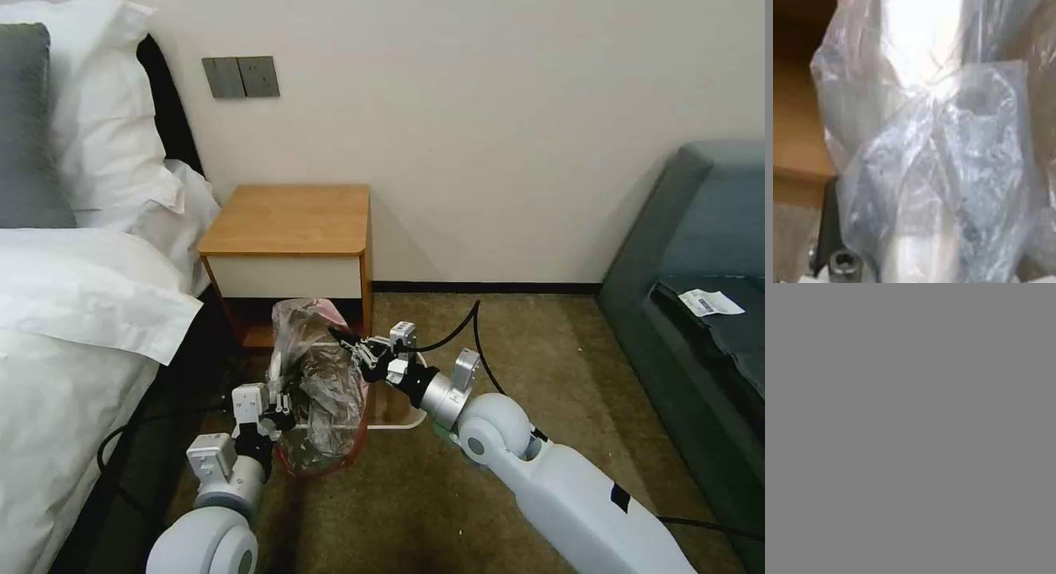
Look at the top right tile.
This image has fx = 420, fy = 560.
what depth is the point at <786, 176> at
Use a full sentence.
In camera coordinates, the point at <786, 176> has a depth of 0.558 metres.
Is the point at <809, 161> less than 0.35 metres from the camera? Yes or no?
No.
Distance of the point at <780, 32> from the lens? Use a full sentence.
The point at <780, 32> lies at roughly 0.735 metres from the camera.
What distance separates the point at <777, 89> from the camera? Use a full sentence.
The point at <777, 89> sits 0.642 metres from the camera.
